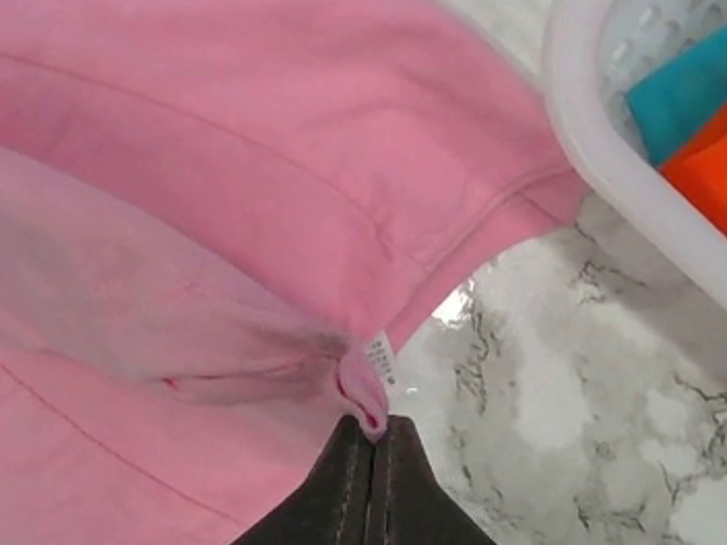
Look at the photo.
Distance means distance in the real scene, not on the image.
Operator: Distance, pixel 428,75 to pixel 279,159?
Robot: 2.3 inches.
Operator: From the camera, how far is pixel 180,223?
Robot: 11.2 inches.
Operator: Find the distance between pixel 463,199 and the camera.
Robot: 11.5 inches.
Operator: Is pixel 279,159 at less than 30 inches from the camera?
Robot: Yes.
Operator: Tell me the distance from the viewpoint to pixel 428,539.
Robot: 3.4 inches.
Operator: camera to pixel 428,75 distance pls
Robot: 11.2 inches.
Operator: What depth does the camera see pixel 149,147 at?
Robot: 11.1 inches.
